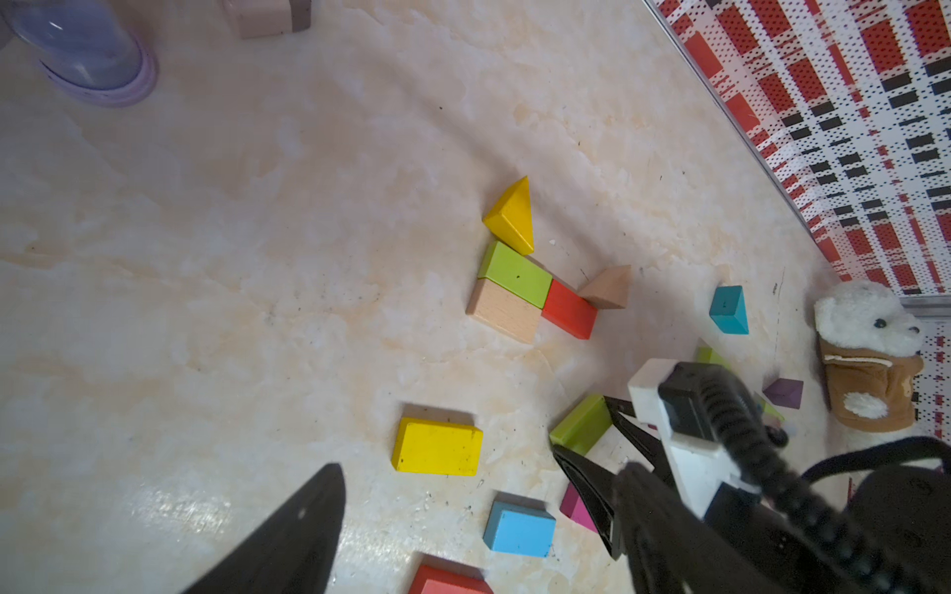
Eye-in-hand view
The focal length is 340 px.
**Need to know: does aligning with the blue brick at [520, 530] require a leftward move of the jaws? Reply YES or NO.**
NO

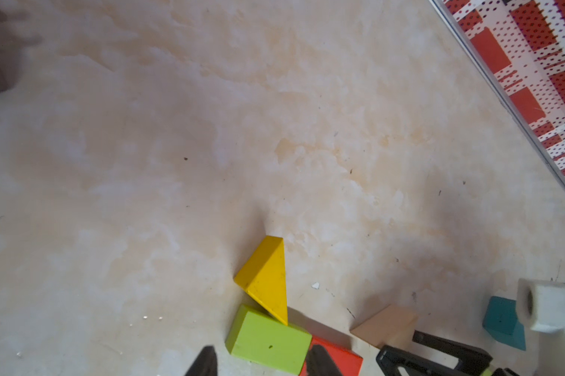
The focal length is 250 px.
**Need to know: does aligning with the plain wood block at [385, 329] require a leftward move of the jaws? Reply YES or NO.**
NO

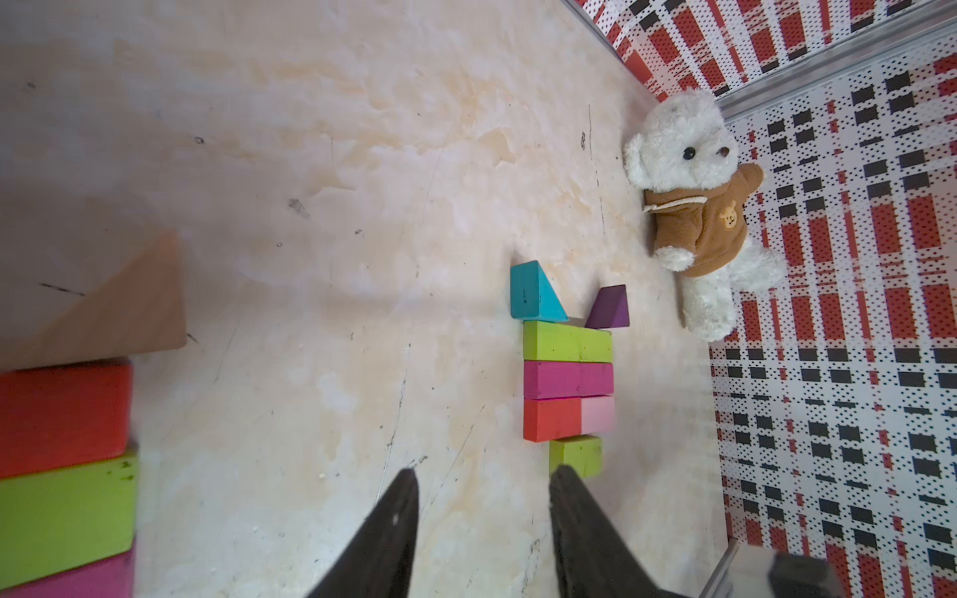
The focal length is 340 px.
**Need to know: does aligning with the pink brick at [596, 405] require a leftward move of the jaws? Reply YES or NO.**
NO

